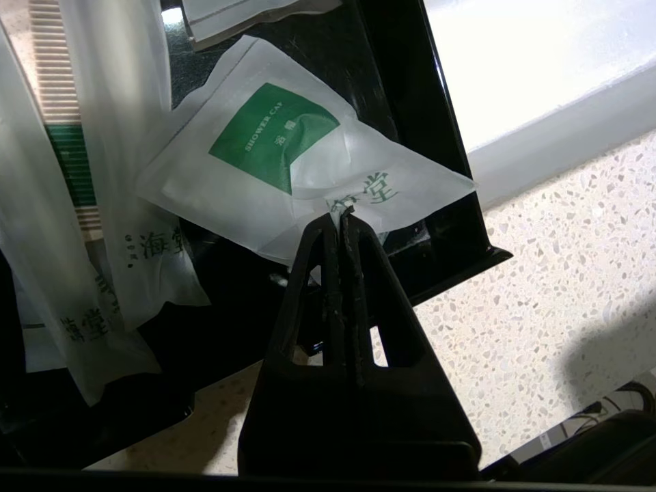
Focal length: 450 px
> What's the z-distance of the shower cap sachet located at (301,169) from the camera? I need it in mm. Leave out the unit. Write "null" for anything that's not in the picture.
152
